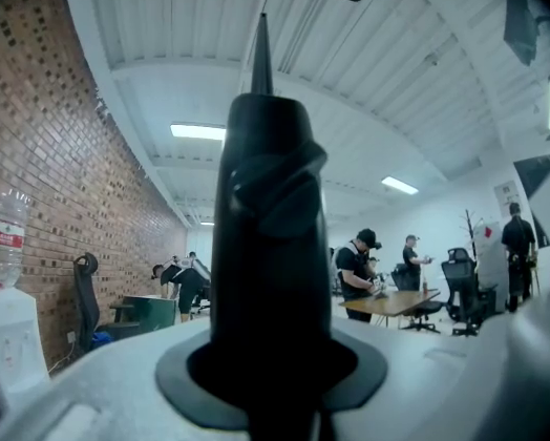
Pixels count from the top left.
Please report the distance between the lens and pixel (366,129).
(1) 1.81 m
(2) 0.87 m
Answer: 1
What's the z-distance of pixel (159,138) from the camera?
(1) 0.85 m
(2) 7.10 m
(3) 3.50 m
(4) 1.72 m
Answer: 4
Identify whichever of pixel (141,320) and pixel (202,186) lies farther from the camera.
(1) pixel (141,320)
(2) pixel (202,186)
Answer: 2
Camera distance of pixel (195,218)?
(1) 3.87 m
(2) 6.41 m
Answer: 1
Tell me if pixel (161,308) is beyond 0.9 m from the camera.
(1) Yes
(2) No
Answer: 1
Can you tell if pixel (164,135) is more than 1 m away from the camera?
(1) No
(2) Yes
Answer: 2
